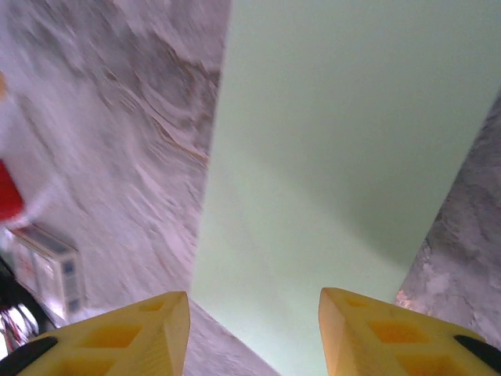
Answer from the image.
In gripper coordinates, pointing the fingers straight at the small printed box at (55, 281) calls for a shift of 162 mm to the left and 104 mm down.
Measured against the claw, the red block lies left.
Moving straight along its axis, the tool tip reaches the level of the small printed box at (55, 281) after 124 mm.
